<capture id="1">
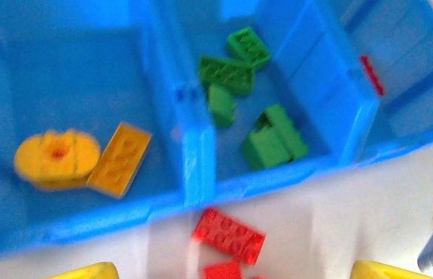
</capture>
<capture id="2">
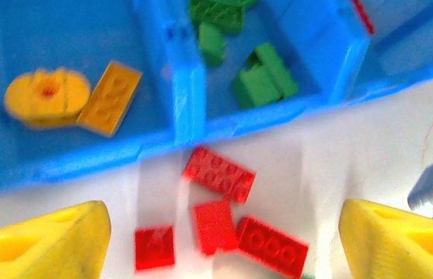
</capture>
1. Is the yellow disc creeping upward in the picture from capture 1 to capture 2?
yes
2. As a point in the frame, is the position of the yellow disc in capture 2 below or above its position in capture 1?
above
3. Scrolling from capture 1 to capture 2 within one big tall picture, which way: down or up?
down
